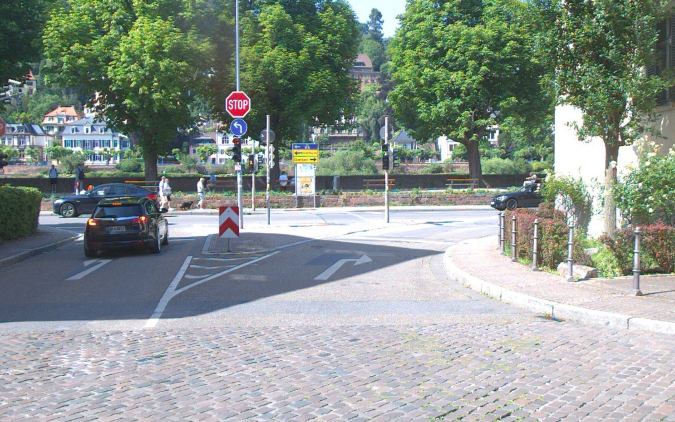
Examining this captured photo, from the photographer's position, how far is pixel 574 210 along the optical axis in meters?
19.9

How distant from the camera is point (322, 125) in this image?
50.5m

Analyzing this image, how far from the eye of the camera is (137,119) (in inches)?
1847

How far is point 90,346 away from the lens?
25.6ft

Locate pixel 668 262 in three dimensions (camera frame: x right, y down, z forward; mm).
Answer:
(5493, 804, 12053)

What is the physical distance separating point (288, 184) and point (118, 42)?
1279 centimetres

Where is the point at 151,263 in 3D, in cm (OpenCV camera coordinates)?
(-421, 114, 1674)

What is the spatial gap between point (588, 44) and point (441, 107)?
35.1m

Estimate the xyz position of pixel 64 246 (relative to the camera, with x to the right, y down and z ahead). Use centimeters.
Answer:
(-850, 105, 2302)

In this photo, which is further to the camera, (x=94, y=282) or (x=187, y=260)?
(x=187, y=260)

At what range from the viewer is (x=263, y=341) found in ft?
25.9

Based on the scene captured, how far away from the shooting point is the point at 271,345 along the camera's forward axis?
7509 millimetres

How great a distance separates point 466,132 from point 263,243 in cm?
3321

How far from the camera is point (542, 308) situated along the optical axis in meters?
9.90

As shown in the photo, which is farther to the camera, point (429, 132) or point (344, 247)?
point (429, 132)

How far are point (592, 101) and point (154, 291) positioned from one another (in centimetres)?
857

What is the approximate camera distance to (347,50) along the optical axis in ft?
154

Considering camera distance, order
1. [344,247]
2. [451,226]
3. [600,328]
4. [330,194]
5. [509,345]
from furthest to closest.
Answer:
[330,194] > [451,226] > [344,247] > [600,328] > [509,345]

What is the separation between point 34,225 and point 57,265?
32.5ft

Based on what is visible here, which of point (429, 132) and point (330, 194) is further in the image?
point (429, 132)

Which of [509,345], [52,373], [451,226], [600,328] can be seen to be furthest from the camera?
[451,226]

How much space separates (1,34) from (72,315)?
37187mm

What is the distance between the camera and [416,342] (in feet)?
25.1
